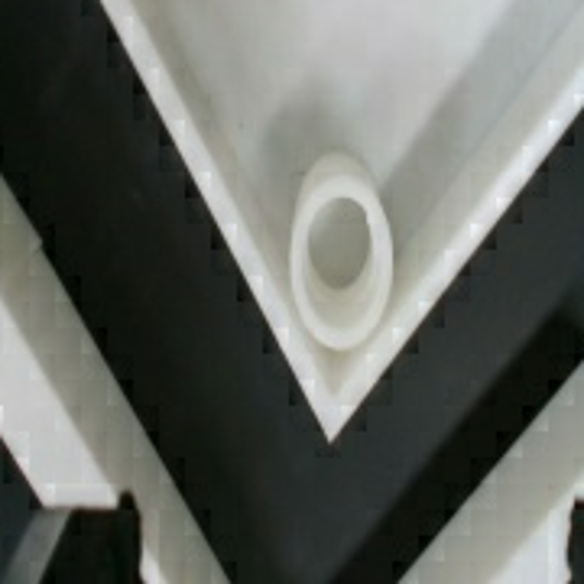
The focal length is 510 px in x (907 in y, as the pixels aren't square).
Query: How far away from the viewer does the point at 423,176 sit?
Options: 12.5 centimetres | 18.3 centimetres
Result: 18.3 centimetres
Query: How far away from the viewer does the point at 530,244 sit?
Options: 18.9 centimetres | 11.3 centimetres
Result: 18.9 centimetres
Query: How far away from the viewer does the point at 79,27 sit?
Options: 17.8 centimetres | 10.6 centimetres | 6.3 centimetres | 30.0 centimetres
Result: 17.8 centimetres
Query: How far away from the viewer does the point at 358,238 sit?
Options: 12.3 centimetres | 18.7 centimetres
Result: 18.7 centimetres
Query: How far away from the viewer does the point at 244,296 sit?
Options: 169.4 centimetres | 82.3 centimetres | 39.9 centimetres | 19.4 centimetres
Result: 19.4 centimetres
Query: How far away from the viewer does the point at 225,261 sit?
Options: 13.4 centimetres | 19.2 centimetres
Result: 19.2 centimetres
